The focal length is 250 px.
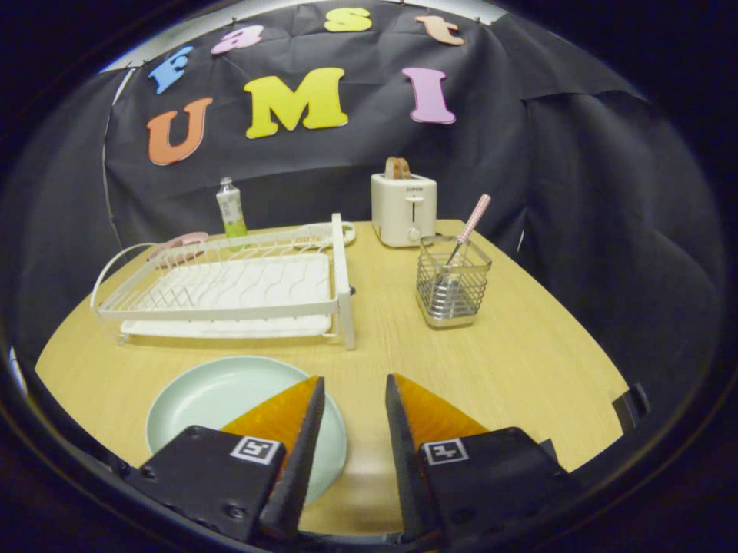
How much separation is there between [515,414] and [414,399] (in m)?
0.162

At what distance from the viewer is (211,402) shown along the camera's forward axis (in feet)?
0.582

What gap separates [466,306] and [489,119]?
2.706 ft

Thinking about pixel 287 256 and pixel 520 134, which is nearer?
pixel 287 256

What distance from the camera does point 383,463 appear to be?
14.1 cm

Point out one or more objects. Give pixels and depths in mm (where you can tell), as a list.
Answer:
- white wire dish rack (231, 280)
- pale green plate (213, 400): 180 mm
- small bottle (231, 207): 500 mm
- wooden table (524, 361): 242 mm
- white toaster (403, 207): 471 mm
- spoon (470, 227)

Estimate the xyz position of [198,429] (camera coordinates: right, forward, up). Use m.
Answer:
(-0.064, 0.057, -0.066)

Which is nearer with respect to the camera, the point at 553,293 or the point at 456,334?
the point at 456,334

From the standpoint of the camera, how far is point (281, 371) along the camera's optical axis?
0.711ft

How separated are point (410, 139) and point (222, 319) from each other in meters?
0.773

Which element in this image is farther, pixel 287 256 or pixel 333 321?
pixel 287 256

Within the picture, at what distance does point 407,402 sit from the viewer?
107mm

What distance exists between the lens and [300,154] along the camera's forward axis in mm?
672

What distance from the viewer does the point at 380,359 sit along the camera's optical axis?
0.263m

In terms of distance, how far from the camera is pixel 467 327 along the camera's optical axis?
1.022 ft

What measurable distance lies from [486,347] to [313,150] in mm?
756

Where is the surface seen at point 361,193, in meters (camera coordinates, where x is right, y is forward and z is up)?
(-0.022, 0.762, 0.307)

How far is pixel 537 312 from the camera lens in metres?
0.327
